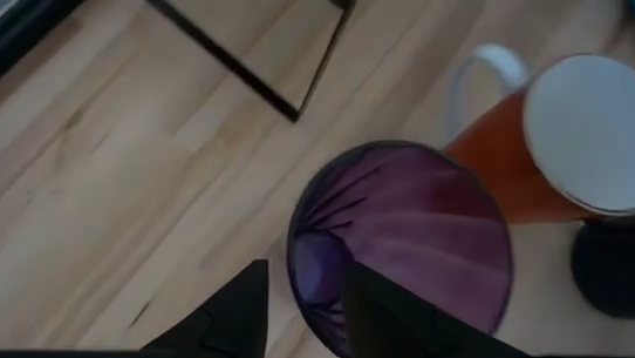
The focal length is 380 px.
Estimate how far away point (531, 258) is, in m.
0.32
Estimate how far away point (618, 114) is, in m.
0.21
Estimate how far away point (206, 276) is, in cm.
28.4
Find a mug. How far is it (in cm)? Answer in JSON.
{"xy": [553, 148], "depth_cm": 20.5}
